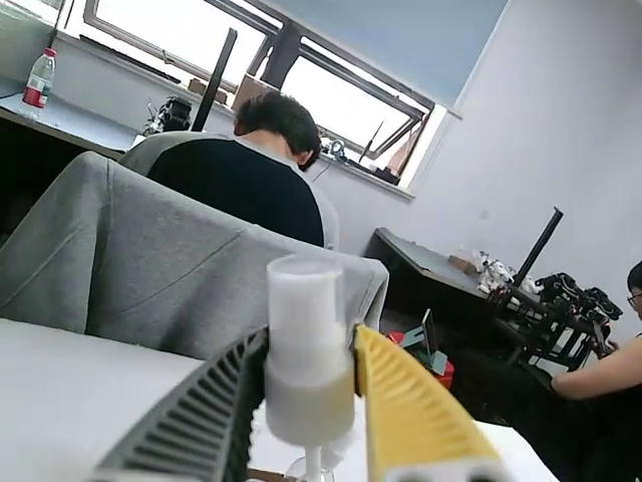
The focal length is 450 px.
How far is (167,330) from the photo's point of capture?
0.57 m

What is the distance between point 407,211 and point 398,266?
435 millimetres

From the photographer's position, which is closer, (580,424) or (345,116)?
(580,424)

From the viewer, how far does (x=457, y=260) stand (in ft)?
7.43

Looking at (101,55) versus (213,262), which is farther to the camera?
(101,55)

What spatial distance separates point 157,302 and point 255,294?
0.384 ft

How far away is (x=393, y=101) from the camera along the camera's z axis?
2252 millimetres

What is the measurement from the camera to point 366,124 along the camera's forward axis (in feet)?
7.43

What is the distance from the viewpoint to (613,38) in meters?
2.29

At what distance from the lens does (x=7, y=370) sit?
450 mm

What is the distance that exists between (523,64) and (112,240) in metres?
2.30

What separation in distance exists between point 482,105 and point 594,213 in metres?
0.94

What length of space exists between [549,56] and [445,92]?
583mm

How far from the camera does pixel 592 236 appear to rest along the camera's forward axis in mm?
2609

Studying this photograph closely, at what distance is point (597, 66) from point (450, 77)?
2.695 feet

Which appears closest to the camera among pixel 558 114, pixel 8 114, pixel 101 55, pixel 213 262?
pixel 213 262

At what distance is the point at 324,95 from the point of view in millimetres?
2181

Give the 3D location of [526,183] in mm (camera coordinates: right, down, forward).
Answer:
(1102, -318, 2463)

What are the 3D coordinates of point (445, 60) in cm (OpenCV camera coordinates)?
(57.7, -84.8, 212.9)

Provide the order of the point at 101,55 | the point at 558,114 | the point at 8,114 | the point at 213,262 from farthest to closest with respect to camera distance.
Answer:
the point at 558,114
the point at 101,55
the point at 8,114
the point at 213,262

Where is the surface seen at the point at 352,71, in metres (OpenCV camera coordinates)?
(0.142, -0.809, 2.160)

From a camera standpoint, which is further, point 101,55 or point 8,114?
point 101,55

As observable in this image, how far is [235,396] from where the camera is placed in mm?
96
